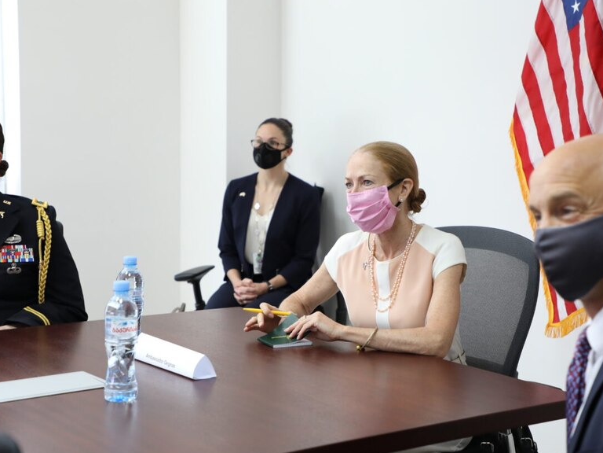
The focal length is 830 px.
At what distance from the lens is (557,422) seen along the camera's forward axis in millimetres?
3317

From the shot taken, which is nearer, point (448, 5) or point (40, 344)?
point (40, 344)

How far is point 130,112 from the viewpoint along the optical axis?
5230 millimetres

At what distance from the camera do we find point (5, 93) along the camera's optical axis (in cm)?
503

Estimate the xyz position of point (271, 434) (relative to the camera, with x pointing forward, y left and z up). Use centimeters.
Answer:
(152, 5, -38)

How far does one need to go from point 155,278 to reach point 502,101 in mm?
2790

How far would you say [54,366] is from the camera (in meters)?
2.03

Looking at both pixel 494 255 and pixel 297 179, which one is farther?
pixel 297 179

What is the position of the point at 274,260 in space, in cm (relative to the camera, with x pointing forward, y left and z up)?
(441, 14, -18)

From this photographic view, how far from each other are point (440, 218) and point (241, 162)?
152 centimetres

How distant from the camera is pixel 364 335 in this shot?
2.28 metres

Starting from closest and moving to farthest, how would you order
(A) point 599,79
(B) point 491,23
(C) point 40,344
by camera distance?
(C) point 40,344 < (A) point 599,79 < (B) point 491,23

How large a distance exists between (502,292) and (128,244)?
326 cm

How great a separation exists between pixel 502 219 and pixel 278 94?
6.49ft

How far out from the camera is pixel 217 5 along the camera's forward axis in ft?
16.1

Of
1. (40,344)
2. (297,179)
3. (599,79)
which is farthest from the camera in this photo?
(297,179)

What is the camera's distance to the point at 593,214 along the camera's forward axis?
128 cm

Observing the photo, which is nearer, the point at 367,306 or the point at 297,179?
the point at 367,306

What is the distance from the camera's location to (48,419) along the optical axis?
5.25ft

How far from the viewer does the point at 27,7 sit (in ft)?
15.8

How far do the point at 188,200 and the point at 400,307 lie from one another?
3.10m

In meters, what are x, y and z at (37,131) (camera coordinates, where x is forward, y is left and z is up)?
(4.90, 1.54, 0.55)

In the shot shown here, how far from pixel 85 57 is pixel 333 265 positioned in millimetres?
2923
